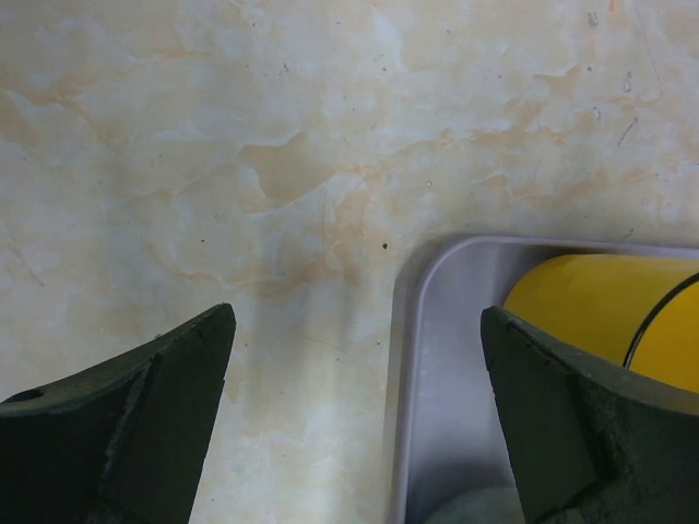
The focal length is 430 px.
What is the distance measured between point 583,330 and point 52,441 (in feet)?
0.525

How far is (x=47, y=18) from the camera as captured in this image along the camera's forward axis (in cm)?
16.7

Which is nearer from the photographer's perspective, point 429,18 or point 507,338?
point 507,338

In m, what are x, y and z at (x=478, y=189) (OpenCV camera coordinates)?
(0.062, -0.037, 0.213)

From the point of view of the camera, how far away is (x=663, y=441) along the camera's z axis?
0.060m

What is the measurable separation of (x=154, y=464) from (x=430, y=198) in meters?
0.160

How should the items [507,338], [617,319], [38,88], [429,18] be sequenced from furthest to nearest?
1. [429,18]
2. [38,88]
3. [617,319]
4. [507,338]

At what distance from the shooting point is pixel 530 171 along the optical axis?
0.218 meters

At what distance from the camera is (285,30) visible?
18.7 centimetres

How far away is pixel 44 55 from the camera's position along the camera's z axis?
0.550 ft

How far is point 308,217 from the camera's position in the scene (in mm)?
196

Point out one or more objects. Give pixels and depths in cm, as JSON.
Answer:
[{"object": "lavender tray", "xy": [437, 382], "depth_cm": 21.4}, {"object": "yellow mug", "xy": [612, 311], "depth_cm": 14.8}]

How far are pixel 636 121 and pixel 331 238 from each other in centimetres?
17.9

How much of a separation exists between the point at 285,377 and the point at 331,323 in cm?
3.3

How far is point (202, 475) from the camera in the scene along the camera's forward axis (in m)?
0.196

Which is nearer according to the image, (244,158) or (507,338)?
(507,338)

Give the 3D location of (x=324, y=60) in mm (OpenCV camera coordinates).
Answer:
(-14, -91, 191)

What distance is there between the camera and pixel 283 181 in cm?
19.2
